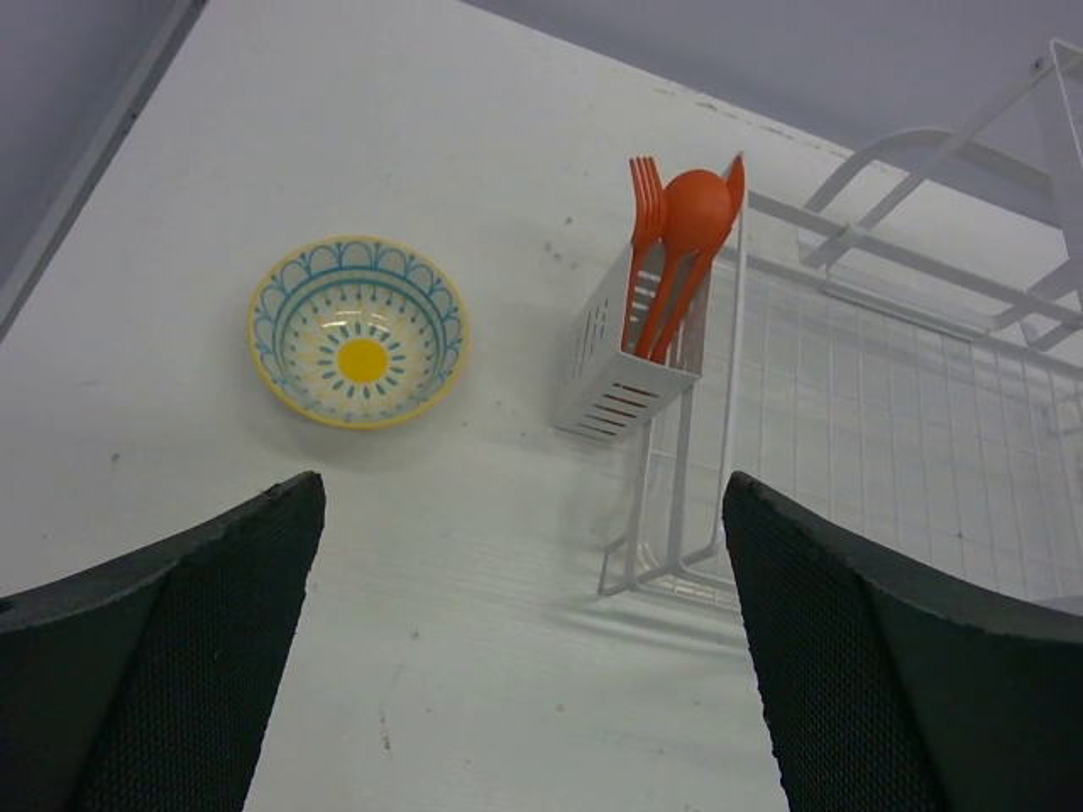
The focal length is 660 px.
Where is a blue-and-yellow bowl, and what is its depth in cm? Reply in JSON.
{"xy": [357, 330], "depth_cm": 41.4}
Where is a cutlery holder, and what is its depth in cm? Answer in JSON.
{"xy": [610, 362], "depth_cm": 34.7}
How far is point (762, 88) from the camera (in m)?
0.63
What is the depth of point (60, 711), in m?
0.07
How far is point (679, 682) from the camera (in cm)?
39.5
